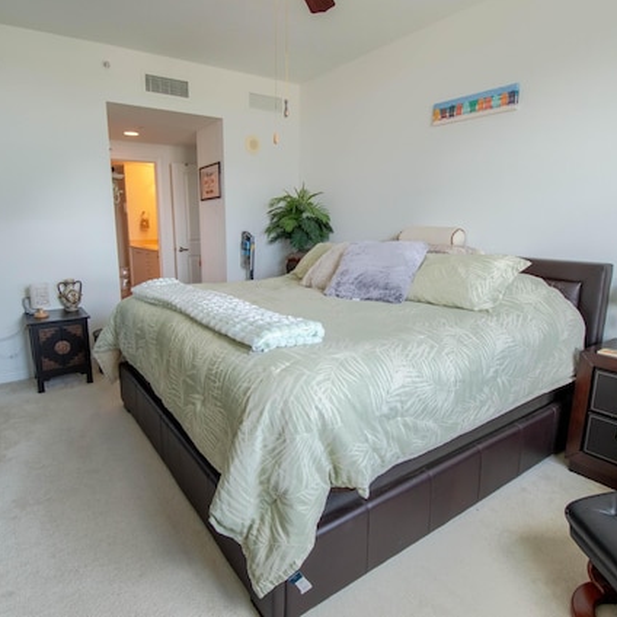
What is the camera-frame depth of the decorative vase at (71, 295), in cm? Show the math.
Edges: (69, 278), (69, 311)
Physical span parallel to the image plane ≈ 27.7 cm
Span in pixels = 311 - 278 = 33 px
Focal length ≈ 420 px
Distance from the camera = focal length · physical span / span in pixels = 420 · 27.7 / 33 = 352.5 cm
